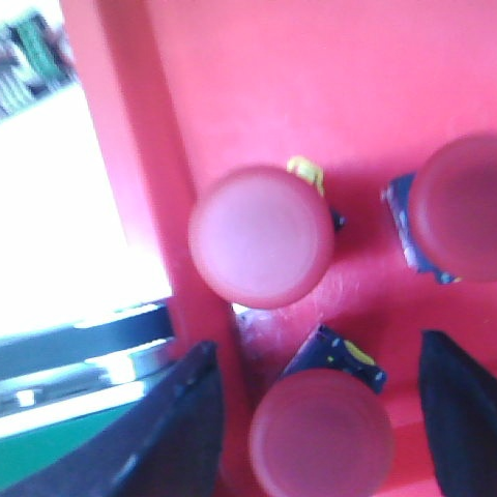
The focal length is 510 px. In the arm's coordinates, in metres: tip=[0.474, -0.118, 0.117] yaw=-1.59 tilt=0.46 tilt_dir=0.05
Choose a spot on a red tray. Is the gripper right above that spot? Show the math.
Red tray: pixel (204, 88)
Going straight down, the gripper lands at: (329, 364)
Offset right in the picture ~ -0.051 m
Offset up in the picture ~ 0.104 m
Picture right, in the arm's axes = (cos(yaw), sin(yaw)) = (cos(-1.59), sin(-1.59)) = (-0.019, -1.000)
Picture up, in the arm's axes = (-sin(yaw), cos(yaw)) = (1.000, -0.019)
Move = offset right * picture right + offset up * picture up = -0.051 * (-0.019, -1.000) + 0.104 * (1.000, -0.019) = (0.105, 0.049) m
Target = tip + move = (0.474, -0.118) + (0.105, 0.049) = (0.579, -0.069) m
Length of the move = sqrt(0.105**2 + 0.049**2) = 0.116 m
Lined up (within 0.02 m)? 0.116 >= 0.02, so no
